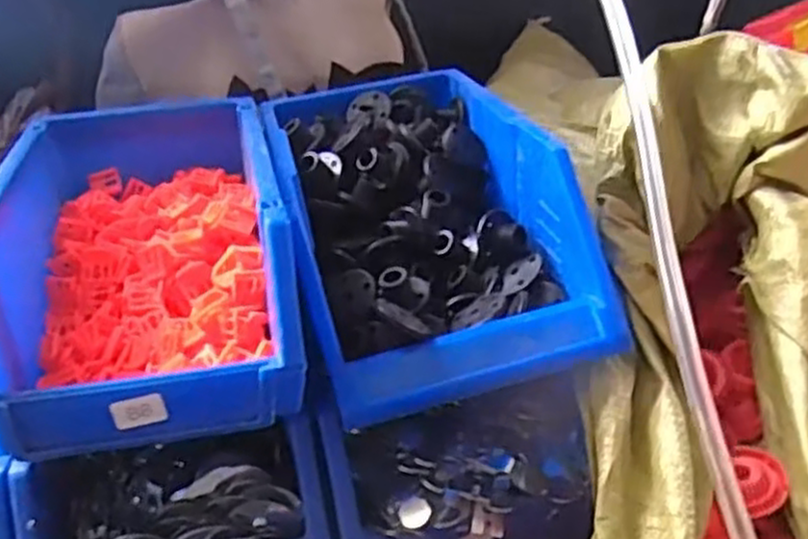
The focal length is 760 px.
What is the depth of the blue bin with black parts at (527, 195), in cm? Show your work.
Opposite edges: (398, 77), (488, 389)
Real span ≈ 26.2 cm
Apparent span = √((488 - 398)² + (389 - 77)²) = 325 px
Depth = focal length × real span / apparent span = 760 × 26.2 / 325 = 61.3 cm
